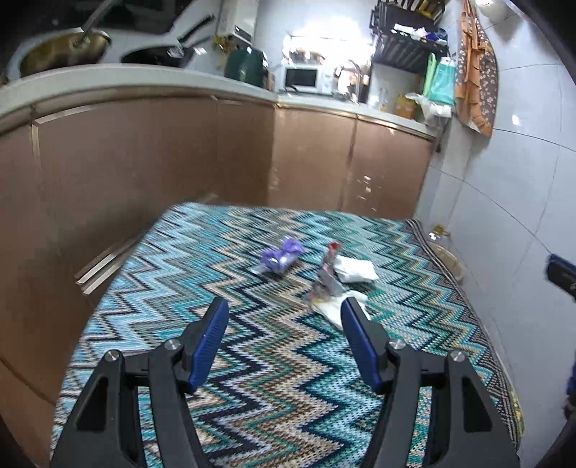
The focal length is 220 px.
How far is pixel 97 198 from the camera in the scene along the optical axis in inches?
11.80

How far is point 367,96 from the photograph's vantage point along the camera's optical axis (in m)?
1.317

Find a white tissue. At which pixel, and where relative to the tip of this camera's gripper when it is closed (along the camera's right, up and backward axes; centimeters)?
(355,270), offset (10.4, -0.7, -18.3)

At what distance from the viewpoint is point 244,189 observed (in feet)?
3.246

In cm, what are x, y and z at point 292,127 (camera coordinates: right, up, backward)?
(4.3, 63.1, -109.7)

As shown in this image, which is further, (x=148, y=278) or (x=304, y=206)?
(x=304, y=206)

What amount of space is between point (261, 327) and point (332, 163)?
1.091 m

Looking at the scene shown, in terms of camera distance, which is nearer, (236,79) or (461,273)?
(461,273)

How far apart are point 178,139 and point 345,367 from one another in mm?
591

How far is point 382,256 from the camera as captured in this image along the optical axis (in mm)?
383

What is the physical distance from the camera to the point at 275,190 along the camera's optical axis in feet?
4.343

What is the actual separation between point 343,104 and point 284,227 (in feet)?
3.025

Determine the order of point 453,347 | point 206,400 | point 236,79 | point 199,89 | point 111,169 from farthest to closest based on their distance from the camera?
point 236,79 > point 199,89 > point 111,169 > point 453,347 > point 206,400

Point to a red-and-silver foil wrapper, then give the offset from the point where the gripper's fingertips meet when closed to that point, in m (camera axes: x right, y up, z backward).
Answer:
(326,279), offset (0.053, -0.013, -0.146)

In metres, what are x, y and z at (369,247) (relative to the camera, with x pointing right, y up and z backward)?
(0.162, -0.010, -0.402)

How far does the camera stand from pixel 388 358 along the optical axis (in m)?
0.071

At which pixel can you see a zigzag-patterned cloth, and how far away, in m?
(274, 353), 0.208 m

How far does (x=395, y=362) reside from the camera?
0.219ft

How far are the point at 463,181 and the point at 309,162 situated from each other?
84.8 cm

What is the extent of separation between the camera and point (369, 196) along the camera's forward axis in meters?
1.178

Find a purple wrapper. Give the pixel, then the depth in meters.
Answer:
(279,256), 0.306 meters
